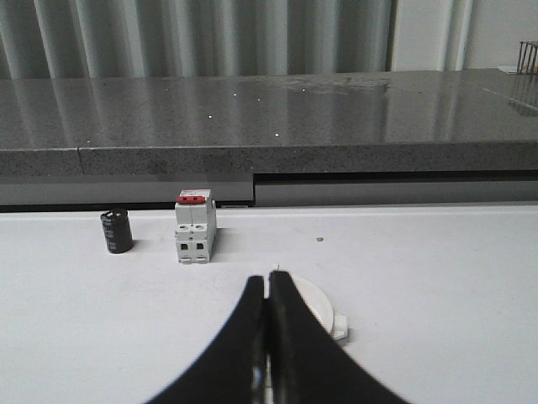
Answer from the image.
Quick one: the small black cylinder or the white boxy breaker, which is bigger?
Answer: The white boxy breaker
